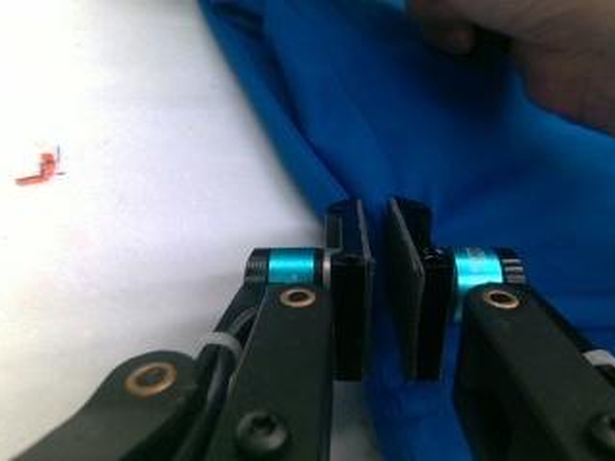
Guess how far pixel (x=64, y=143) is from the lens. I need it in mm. 117
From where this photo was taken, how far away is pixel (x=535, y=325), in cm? 6
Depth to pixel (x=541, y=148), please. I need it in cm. 15
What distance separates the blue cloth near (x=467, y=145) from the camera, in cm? 14
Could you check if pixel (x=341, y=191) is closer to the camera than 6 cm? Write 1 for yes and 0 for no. 0
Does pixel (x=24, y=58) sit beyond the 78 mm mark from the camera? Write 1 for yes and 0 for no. 1
